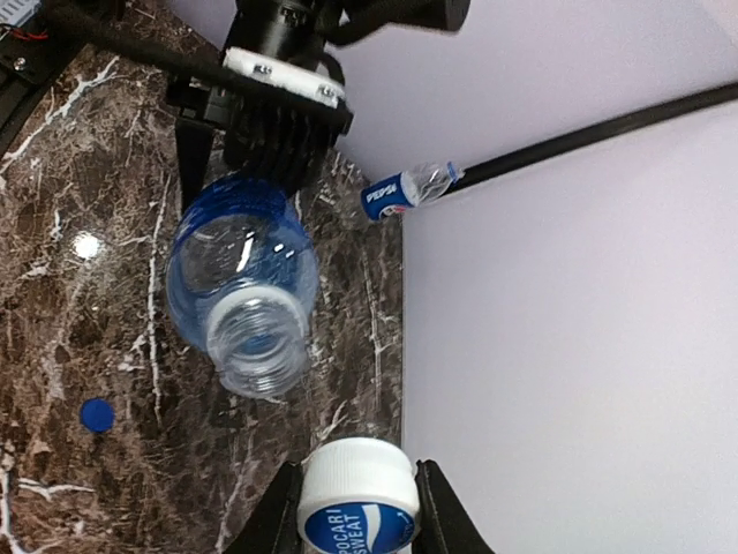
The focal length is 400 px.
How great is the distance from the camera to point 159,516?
30.6 centimetres

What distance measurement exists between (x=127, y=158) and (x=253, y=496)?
41.2 cm

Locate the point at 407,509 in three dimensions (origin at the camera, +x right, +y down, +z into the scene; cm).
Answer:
(1.1, 5.0, 7.5)

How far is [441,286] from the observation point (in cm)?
79.9

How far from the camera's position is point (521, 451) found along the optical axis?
573 mm

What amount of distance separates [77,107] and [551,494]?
32.71 inches

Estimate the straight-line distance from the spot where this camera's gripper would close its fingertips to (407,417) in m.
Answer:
0.678

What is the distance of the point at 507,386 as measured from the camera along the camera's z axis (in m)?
0.636

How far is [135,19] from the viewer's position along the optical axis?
40.0 centimetres

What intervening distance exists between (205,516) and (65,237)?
31.7cm

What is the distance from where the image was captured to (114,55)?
371mm

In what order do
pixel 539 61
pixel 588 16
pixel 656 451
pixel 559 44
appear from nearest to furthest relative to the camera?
pixel 656 451
pixel 588 16
pixel 559 44
pixel 539 61

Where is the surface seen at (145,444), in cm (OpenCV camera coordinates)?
(-20.6, 16.2, 32.1)

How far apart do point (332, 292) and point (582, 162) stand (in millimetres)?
571

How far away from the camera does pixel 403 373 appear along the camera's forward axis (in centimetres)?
74.0

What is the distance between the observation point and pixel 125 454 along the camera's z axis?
0.301 meters

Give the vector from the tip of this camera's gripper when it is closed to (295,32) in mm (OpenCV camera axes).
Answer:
(-33, -178, 82)

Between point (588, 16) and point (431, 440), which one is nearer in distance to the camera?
point (588, 16)

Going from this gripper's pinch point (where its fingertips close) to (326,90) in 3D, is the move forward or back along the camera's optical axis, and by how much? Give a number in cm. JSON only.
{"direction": "forward", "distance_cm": 4.5}

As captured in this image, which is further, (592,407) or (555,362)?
(555,362)

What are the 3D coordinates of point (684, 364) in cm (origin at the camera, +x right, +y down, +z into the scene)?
(51.0, 13.5, 46.1)

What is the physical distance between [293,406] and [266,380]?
0.400m

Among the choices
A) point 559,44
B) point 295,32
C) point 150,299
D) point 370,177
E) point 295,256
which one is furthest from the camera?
point 370,177

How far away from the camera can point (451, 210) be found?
2.817 feet

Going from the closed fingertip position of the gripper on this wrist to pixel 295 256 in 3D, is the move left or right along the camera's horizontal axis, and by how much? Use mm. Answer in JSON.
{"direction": "left", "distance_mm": 24}

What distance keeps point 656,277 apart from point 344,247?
55.0cm
